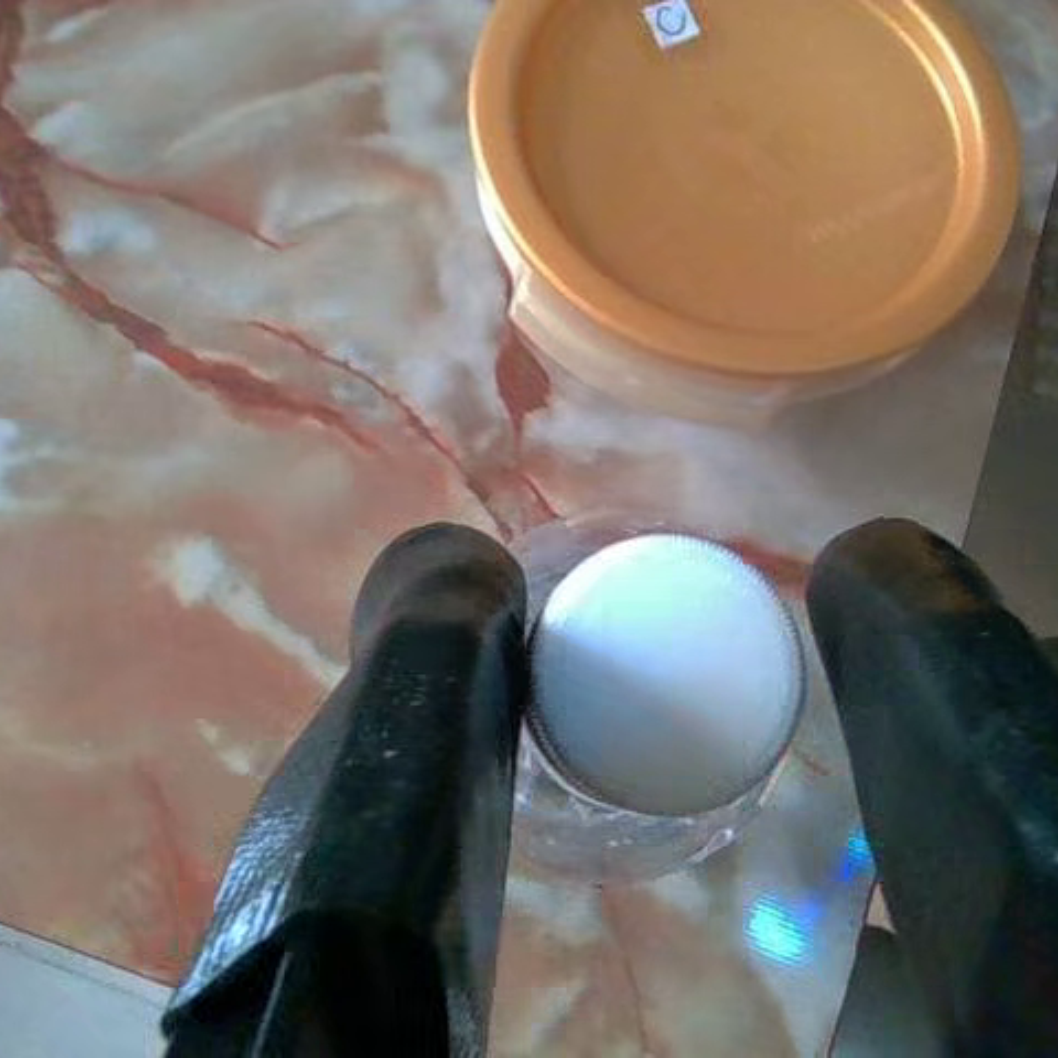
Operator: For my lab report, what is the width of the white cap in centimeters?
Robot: 2.8 centimeters.
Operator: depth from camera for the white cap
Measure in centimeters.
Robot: 8.9 centimeters.
